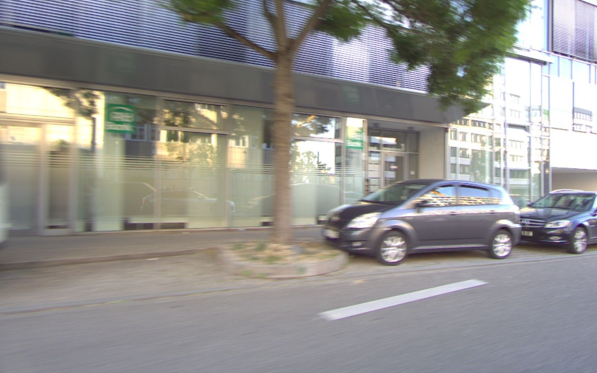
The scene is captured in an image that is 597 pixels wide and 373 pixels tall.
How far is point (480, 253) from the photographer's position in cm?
752

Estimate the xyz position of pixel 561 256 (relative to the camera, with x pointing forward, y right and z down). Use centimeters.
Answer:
(748, 591, 151)

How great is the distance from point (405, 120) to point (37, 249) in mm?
10740

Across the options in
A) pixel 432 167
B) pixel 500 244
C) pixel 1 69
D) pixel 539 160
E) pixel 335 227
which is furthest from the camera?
pixel 539 160

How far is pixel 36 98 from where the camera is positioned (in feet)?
28.3

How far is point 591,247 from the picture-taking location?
8.46m

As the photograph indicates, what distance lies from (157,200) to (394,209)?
20.5 feet

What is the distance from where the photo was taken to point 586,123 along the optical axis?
1577cm

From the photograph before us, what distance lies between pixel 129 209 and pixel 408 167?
10794 mm

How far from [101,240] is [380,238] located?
6252mm

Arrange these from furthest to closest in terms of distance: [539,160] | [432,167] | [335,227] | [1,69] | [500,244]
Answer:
[539,160] → [432,167] → [1,69] → [500,244] → [335,227]

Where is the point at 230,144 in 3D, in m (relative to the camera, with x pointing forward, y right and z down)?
(10.21, -2.01, -1.21)

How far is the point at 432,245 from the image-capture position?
650 cm

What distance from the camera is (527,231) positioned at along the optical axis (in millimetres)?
8097

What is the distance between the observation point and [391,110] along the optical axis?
443 inches

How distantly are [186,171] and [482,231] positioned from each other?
24.5 ft

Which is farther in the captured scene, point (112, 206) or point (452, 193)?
point (112, 206)

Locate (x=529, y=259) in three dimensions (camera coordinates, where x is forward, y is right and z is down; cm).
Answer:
(703, 486, 148)

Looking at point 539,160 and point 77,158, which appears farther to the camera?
point 539,160

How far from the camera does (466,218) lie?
6.80 meters

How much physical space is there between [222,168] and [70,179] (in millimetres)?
3651

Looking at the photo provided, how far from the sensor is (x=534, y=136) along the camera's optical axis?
14796mm

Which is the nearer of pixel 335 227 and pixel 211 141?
pixel 335 227
